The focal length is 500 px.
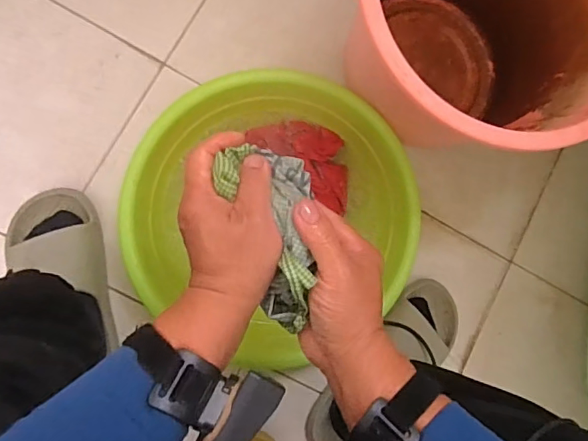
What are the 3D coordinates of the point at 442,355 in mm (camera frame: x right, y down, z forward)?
(213, 189, 703)

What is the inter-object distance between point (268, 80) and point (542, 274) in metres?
0.524

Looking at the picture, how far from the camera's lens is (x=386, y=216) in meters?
0.676

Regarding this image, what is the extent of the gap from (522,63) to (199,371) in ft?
2.023

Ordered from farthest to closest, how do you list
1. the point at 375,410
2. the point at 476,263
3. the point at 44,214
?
the point at 476,263 > the point at 44,214 > the point at 375,410

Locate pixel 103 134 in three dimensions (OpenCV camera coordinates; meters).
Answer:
(-0.256, -0.121, 0.714)

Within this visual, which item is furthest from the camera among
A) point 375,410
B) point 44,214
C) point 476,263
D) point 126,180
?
point 476,263

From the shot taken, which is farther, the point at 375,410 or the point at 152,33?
the point at 152,33

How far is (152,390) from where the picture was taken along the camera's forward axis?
0.317 meters

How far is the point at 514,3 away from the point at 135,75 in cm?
55.0

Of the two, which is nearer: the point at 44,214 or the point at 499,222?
the point at 44,214

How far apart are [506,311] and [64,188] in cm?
66.1

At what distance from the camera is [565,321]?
754 mm

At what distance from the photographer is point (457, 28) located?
76.0 cm

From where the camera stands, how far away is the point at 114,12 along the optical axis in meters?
0.720

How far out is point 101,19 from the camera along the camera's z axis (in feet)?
2.360

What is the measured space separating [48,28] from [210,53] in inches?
8.57

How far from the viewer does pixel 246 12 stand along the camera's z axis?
73.6 centimetres

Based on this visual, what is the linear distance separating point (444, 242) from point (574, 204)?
0.743 ft

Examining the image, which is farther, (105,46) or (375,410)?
(105,46)

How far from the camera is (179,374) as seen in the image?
1.057 feet

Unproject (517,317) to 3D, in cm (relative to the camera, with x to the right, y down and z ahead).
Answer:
(35.2, 15.0, 76.2)

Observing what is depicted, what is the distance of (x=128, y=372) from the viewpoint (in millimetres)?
320
